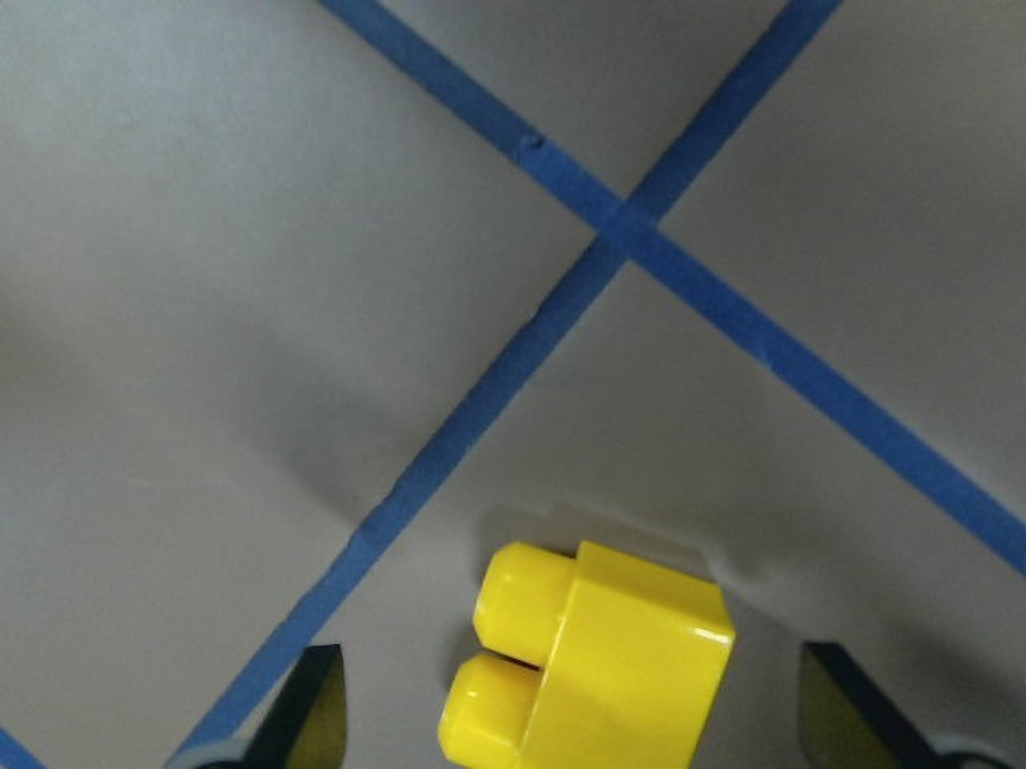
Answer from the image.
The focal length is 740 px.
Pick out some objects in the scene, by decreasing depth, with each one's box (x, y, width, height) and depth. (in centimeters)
- blue tape: [180, 2, 657, 748], 17.9 cm
- yellow toy block: [439, 542, 295, 227], 16.2 cm

